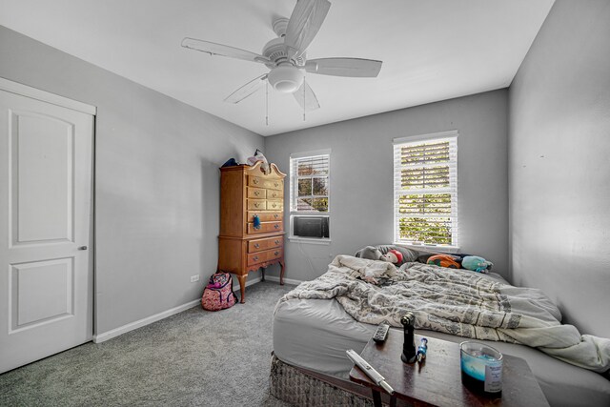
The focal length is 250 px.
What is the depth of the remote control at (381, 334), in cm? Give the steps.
Opposite edges: (386, 323), (376, 343)
Physical size across the line of sight ≈ 10.3 cm
Size in pixels = sqrt((386 - 376)^2 + (343 - 323)^2) = 22 px
Distance = focal length * physical size / size in pixels = 250 * 10.3 / 22 = 117.0 cm
